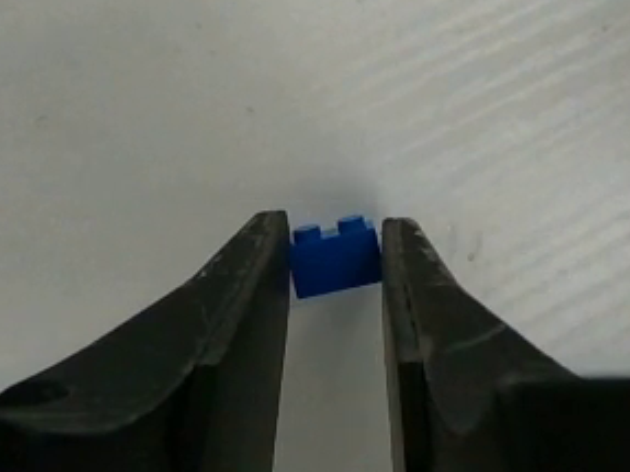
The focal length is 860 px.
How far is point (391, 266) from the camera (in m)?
0.12
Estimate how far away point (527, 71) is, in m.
0.16
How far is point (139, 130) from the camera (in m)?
0.16
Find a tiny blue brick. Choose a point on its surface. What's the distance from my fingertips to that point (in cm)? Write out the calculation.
Where the fingertips would meet: pixel (348, 235), depth ≈ 14.9 cm
Tiny blue brick: pixel (341, 260), depth ≈ 15.1 cm
Ahead = object depth - fingertip depth = 15.1 - 14.9 = 0.2 cm
Right of the fingertips ≈ -0.1 cm
Down from the fingertips ≈ 0.4 cm
Total distance = √(ahead² + right² + down²) = √(0.2² + (-0.1)² + 0.4²) = 0.5 cm
